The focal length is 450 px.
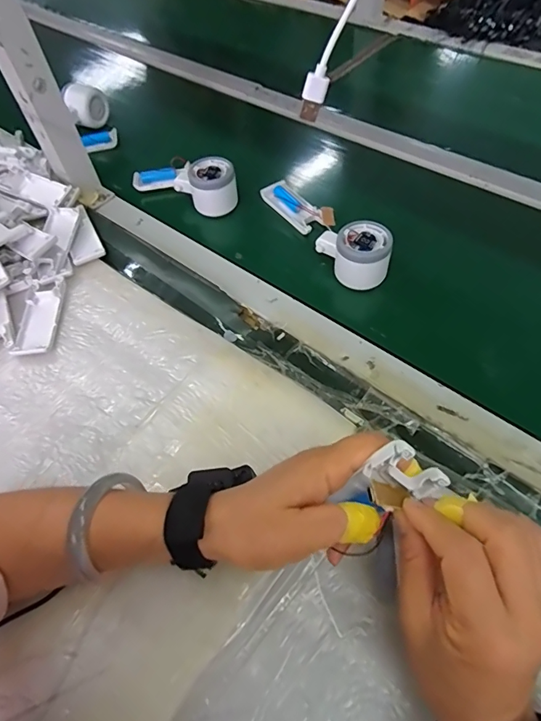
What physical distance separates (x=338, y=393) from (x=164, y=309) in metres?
0.216

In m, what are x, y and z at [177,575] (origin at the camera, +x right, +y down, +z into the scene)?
(-0.070, 0.162, 0.339)

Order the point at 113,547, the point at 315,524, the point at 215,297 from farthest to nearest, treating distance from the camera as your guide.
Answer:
the point at 215,297 → the point at 113,547 → the point at 315,524

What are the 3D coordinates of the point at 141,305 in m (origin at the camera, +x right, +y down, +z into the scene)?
(-0.146, -0.062, 0.506)

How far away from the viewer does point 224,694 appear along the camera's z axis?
11.87 inches

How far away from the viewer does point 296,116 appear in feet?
2.357

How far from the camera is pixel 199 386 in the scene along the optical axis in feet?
1.397

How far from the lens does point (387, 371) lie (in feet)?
1.423

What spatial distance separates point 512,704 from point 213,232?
55.3 centimetres

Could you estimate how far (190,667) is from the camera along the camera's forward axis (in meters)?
0.309

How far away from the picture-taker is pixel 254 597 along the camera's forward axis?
12.93 inches

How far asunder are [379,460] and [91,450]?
0.888 ft

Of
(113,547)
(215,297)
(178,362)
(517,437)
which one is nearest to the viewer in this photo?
(113,547)

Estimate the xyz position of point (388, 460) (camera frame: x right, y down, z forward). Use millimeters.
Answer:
(68, 57, 256)

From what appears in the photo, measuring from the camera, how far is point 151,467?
38.9 cm

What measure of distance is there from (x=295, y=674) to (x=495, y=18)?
3.460 feet

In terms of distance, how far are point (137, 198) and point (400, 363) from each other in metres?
0.445

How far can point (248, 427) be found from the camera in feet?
1.310

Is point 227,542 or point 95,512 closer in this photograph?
point 227,542

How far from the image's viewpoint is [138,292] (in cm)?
51.8

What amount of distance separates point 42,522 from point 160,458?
102 mm

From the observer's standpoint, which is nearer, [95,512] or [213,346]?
[95,512]

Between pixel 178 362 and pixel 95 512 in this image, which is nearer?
pixel 95 512
